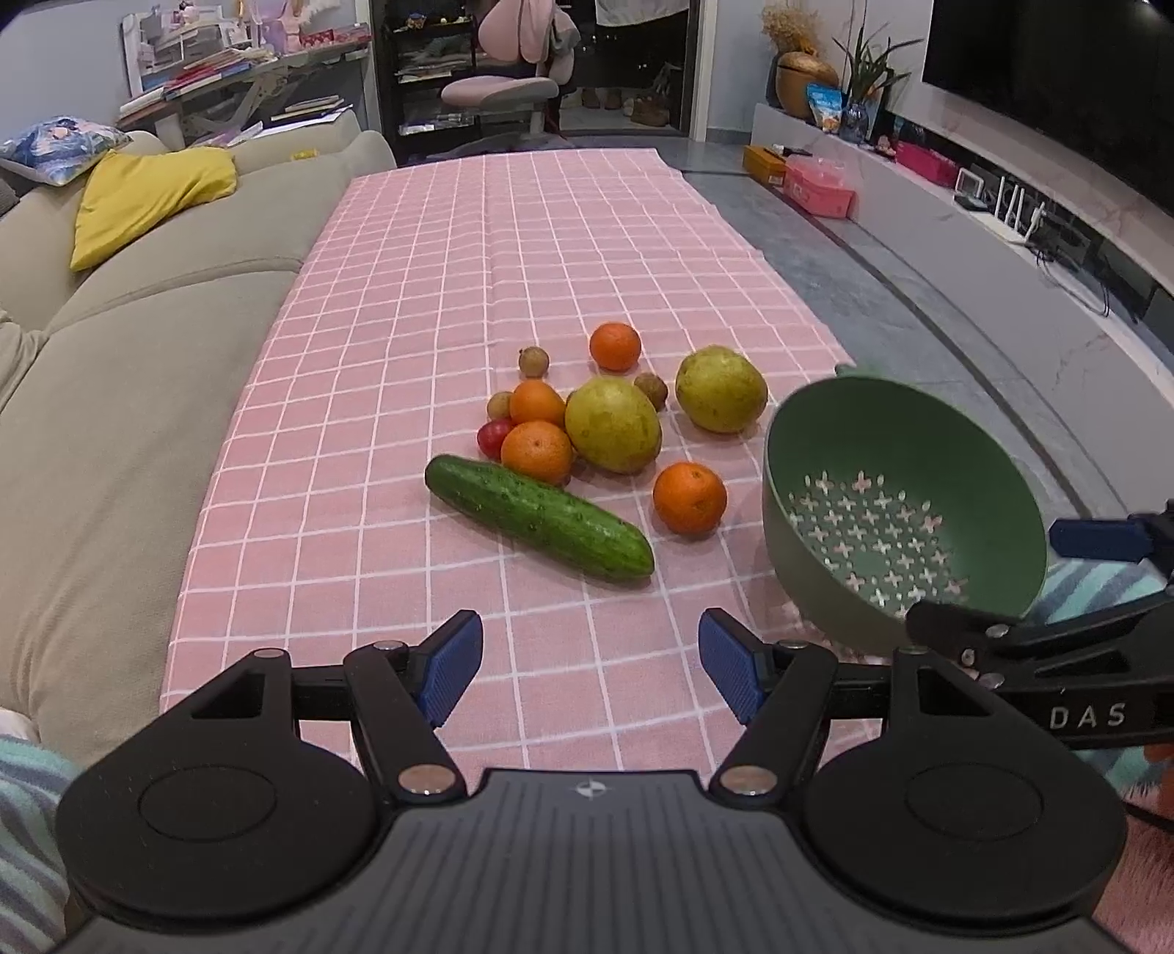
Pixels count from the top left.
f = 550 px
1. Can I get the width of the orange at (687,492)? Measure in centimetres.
It measures about 4.6 cm.
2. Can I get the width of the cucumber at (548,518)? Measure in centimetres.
It measures about 3.6 cm.
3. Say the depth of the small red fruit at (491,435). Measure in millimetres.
377 mm, roughly.
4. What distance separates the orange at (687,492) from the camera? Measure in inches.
13.0 in from the camera.
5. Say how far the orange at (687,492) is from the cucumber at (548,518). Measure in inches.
3.4 in or so.
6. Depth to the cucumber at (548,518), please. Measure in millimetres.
The depth is 315 mm.
